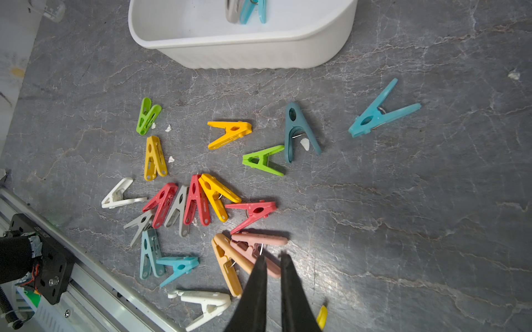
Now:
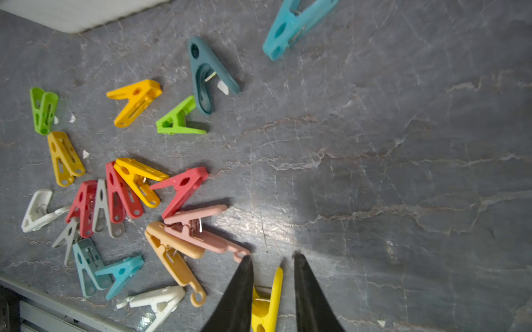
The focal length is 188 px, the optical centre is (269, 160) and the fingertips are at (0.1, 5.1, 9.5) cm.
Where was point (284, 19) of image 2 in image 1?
[372, 114]
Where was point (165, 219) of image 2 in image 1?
[232, 235]
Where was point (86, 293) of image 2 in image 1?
[142, 276]
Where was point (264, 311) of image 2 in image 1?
out of view
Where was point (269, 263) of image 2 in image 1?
[314, 299]
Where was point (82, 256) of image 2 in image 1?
[148, 243]
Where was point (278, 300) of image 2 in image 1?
out of view
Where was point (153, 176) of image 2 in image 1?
[230, 197]
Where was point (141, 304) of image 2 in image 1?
[191, 301]
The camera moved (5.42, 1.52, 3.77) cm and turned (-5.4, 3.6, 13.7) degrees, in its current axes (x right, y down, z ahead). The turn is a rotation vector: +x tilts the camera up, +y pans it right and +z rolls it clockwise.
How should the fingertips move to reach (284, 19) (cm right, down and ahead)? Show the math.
Same point in image 1: (372, 114)
Lens distortion: small
With the camera's turn undone = (372, 114) rotated by (5.4, -3.6, -13.7) degrees = (345, 74)
Disparity in x = 345 - 284 = 61 px
Pixels from centre = 345 - 269 = 76 px
Depth = (focal length × move right - pixels from centre × move ahead) / disparity = (188 × 5.42 - 76 × 3.77) / 61 = (1018.96 - 286.52) / 61 = 732.44 / 61 = 12.0 cm
Right of the camera ≈ 1.0 cm
Down from the camera ≈ -8.4 cm
Offset = (right, down, depth) - fingertips = (1.0, -8.4, 12.0) - (0.1, 5.1, 9.5) = (0.9, -13.5, 2.5) cm
Would the fingertips close on that exact spot? no
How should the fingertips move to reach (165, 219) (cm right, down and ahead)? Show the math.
Same point in image 1: (232, 235)
Lens distortion: small
With the camera's turn undone = (232, 235) rotated by (5.4, -3.6, -13.7) degrees = (238, 224)
Disparity in x = 238 - 165 = 73 px
Pixels from centre = 238 - 269 = -31 px
Depth = (focal length × move right - pixels from centre × move ahead) / disparity = (188 × 5.42 - (-31) × 3.77) / 73 = (1018.96 - (-116.87)) / 73 = 1135.83 / 73 = 15.6 cm
Right of the camera ≈ -8.7 cm
Down from the camera ≈ 4.6 cm
Offset = (right, down, depth) - fingertips = (-8.7, 4.6, 15.6) - (0.1, 5.1, 9.5) = (-8.8, -0.5, 6.1) cm
Would the fingertips close on that exact spot? no
